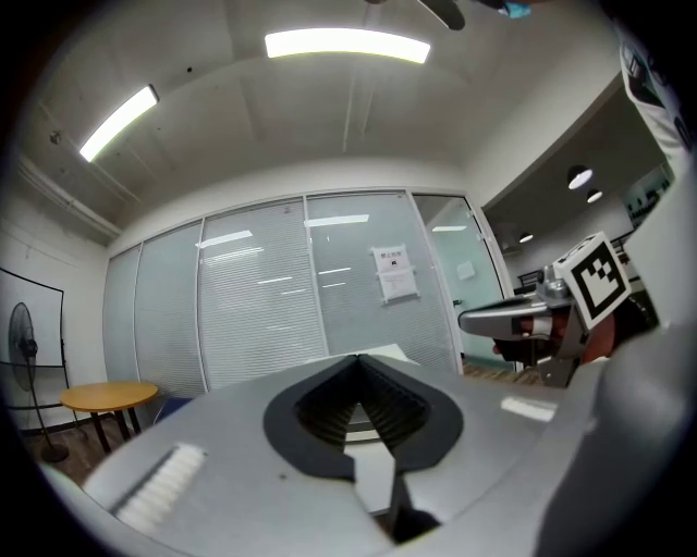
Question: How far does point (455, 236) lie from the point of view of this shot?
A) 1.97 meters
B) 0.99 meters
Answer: A)

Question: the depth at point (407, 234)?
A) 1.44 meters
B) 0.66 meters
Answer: A)

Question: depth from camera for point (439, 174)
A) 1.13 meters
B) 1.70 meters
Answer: B)

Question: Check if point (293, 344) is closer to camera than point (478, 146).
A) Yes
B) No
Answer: A)

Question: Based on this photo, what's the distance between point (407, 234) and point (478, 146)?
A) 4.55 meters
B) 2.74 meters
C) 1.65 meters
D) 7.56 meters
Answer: C)

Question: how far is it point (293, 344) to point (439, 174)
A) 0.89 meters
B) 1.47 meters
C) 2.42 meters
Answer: C)

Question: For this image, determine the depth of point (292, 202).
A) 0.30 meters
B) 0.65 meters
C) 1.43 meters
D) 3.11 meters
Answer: C)

